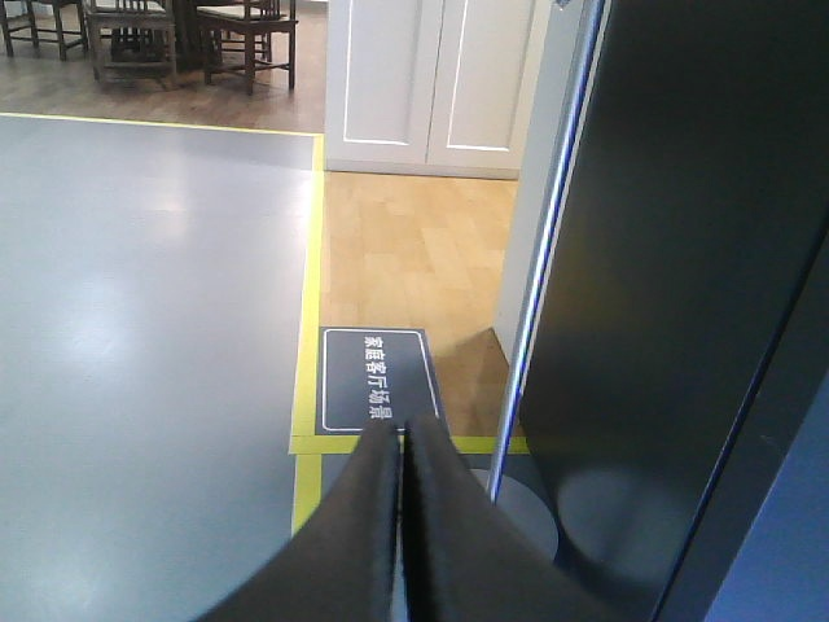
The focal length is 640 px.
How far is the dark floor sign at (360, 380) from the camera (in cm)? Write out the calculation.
Real size ≈ 30.3 cm
Opposite edges: (317, 380), (435, 380)
Size in pixels = 435 − 317 = 118 px
Distance from the camera = focal length × real size / size in pixels = 640 × 30.3 / 118 = 164.3 cm
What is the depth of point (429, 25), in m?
2.772
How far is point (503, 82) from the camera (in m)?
2.913
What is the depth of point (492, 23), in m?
2.780
